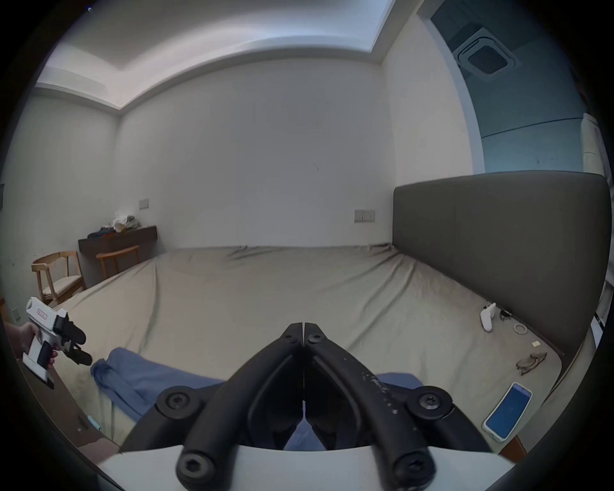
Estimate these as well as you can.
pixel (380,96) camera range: 1.22 m
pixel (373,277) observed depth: 0.83 m
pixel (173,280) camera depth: 0.79 m
